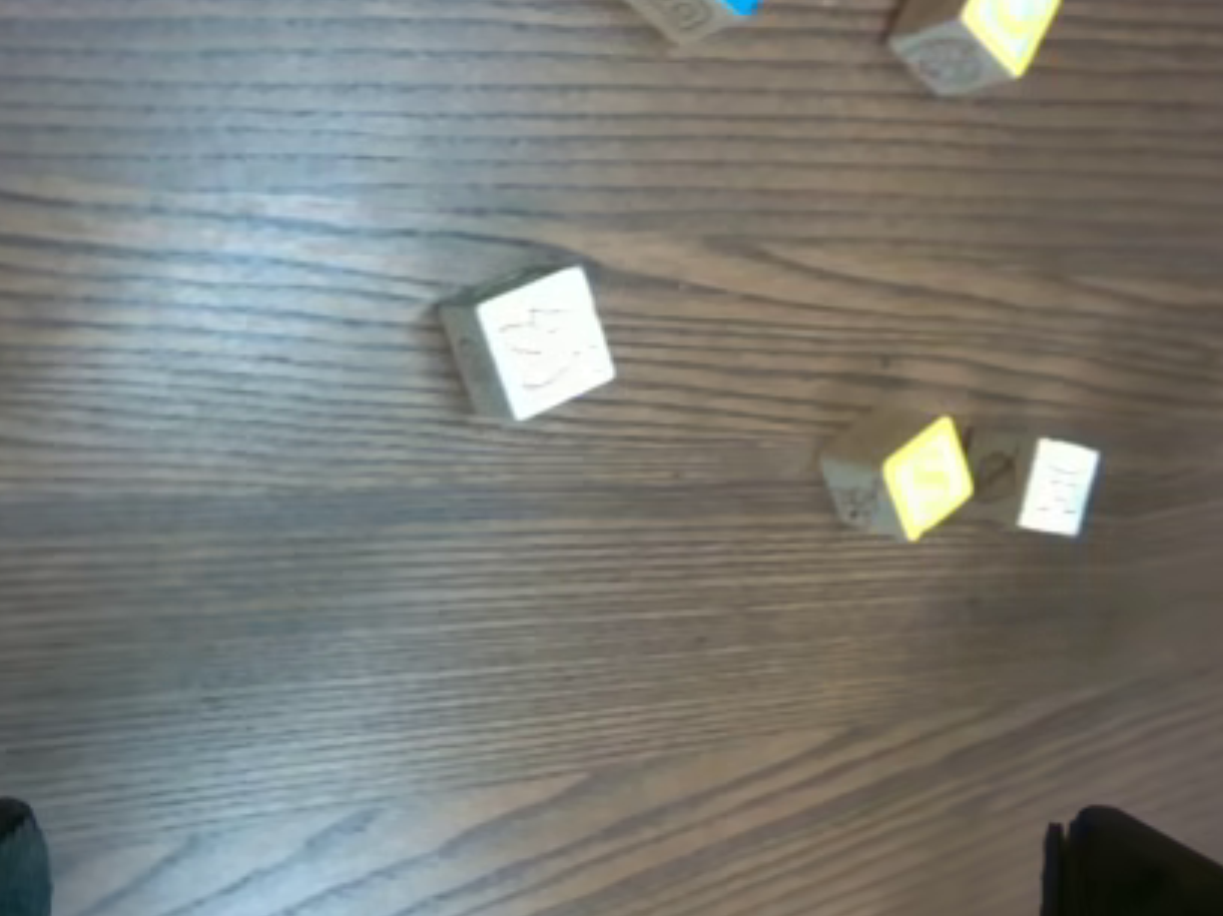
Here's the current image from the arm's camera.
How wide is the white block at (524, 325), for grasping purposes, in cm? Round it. The white block at (524, 325): about 4 centimeters.
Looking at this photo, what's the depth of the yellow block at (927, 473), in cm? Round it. 30 centimeters.
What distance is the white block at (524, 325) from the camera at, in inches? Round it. 9 inches from the camera.
